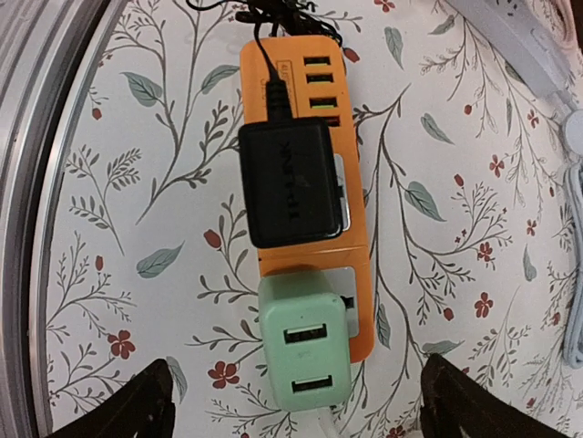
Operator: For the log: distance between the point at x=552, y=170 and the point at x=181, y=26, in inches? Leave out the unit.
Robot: 11.1
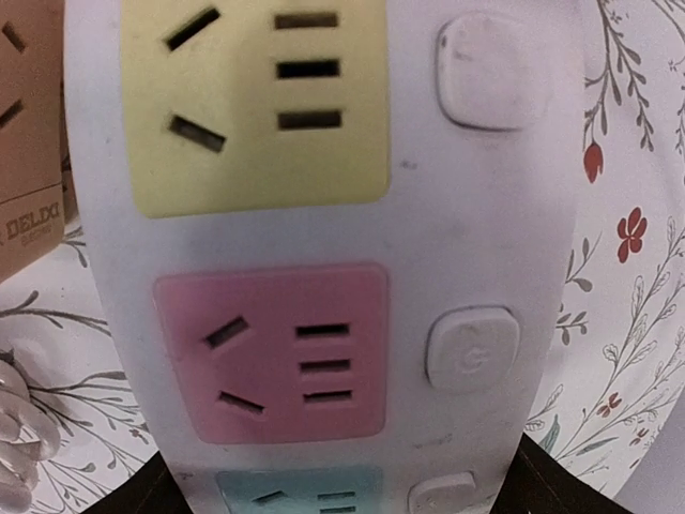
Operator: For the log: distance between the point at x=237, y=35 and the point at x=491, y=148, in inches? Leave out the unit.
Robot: 1.4
